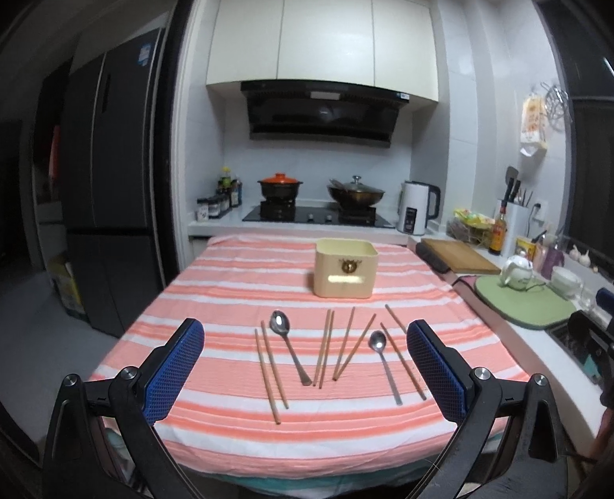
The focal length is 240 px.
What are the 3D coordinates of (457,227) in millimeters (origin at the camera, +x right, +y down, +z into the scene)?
(738, -110, 1026)

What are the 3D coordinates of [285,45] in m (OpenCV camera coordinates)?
(-0.107, -1.056, 0.923)

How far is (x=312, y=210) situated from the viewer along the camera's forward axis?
1.429 m

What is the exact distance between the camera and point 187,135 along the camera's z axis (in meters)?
0.914

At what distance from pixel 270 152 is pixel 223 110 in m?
0.430

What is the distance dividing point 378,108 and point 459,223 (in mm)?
788

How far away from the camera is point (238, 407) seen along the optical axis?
301 mm

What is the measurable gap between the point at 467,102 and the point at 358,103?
63.0 centimetres

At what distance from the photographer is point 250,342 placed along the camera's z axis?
0.452 meters

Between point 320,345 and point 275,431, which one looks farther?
point 320,345

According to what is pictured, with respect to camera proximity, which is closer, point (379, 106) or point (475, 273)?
point (475, 273)

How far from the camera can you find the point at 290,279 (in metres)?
0.723

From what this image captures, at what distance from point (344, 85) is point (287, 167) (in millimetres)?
657

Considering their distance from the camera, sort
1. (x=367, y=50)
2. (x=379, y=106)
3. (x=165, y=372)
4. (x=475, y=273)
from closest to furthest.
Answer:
(x=165, y=372), (x=475, y=273), (x=367, y=50), (x=379, y=106)

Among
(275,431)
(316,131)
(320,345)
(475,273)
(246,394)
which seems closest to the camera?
(275,431)

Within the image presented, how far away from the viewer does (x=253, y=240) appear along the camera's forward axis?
3.279 ft

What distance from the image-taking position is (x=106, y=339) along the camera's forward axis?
47.28 inches

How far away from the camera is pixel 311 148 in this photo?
4.832ft

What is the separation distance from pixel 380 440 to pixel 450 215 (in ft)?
3.853

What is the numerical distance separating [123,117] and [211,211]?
701 millimetres

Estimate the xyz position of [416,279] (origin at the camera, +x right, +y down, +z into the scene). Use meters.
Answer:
(0.360, 0.097, 0.740)

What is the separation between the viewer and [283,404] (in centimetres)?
31.8

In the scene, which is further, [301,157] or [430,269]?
[301,157]
